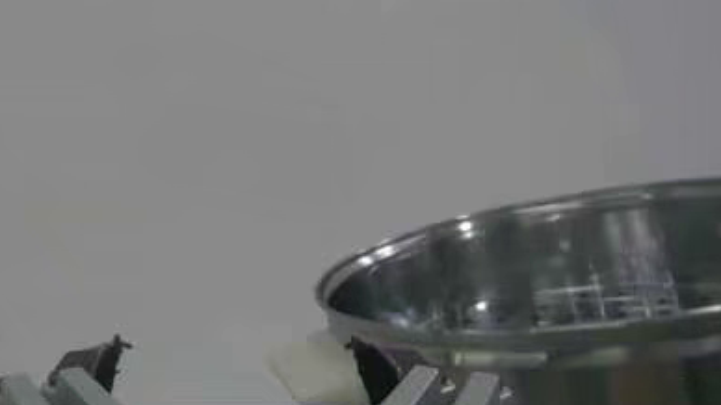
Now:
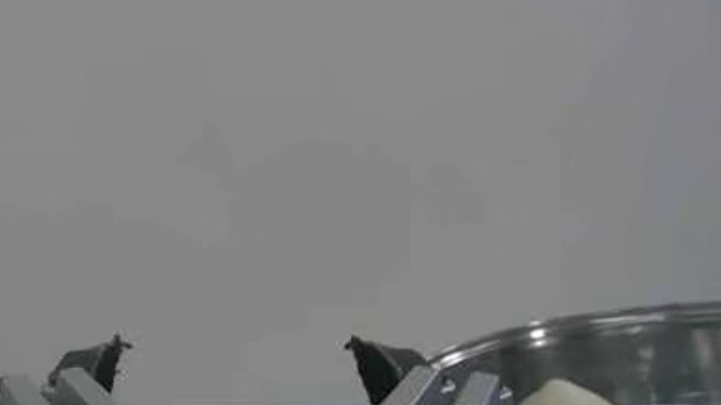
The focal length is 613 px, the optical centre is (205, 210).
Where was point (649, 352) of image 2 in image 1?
[567, 238]
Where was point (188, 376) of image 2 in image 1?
[129, 290]
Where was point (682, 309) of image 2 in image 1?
[597, 195]
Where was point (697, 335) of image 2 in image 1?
[608, 219]
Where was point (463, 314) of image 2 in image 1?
[397, 221]
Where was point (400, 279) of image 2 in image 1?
[337, 188]
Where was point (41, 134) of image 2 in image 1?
out of view
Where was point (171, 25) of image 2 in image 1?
out of view
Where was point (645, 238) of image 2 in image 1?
[568, 142]
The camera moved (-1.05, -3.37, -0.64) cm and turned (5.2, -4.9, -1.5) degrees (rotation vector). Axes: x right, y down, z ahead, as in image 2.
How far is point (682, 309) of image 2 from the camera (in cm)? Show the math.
In image 1: (597, 195)
Lens distortion: small
Corrected for the turn = (597, 195) rotated by (-5.2, 4.9, 1.5) degrees = (676, 263)
Shift in y = 263 - 309 = -46 px
Pixels from centre = 263 - 210 = 53 px
Depth = (focal length * move down - pixels from centre * move ahead) / shift = (613 * (-3.37) - 53 * (-0.64)) / (-46) = (-2065.81 - (-33.92)) / (-46) = -2031.89 / (-46) = 44.2 cm
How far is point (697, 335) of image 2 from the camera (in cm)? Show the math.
In image 1: (608, 219)
Lens distortion: too large to triangulate
Estimated depth ≈ 42.8 cm
